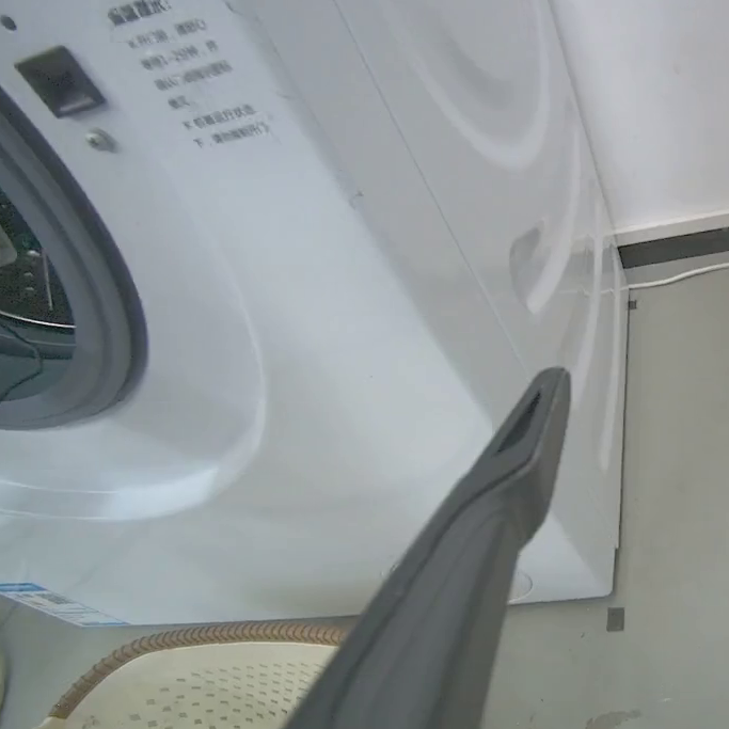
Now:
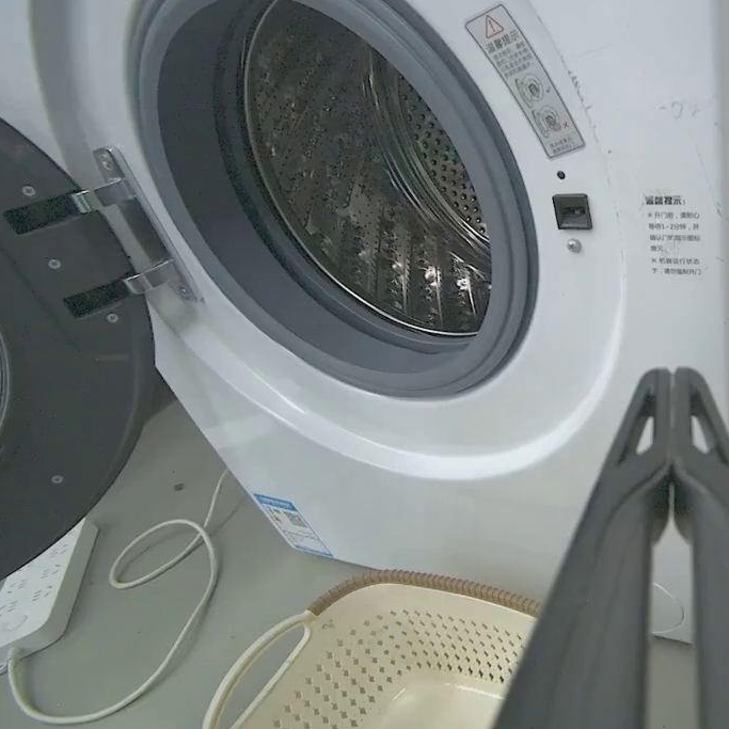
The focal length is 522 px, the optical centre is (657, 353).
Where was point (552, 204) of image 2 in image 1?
[23, 77]
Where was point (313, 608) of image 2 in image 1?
[56, 713]
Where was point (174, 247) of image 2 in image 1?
out of view
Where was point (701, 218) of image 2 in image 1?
[211, 27]
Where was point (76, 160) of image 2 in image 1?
out of view
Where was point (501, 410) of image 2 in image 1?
[180, 409]
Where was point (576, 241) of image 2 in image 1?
[98, 132]
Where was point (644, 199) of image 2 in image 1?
[108, 17]
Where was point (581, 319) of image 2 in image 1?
[186, 255]
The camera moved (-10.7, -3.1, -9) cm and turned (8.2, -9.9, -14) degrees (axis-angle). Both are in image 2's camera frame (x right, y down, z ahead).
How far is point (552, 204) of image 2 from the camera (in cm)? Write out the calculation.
In image 1: (23, 77)
Lens distortion: too large to triangulate
Depth by eye ≈ 32.2 cm
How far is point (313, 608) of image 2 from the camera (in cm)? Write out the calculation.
In image 1: (56, 713)
Lens distortion: too large to triangulate
Depth by eye ≈ 47.4 cm
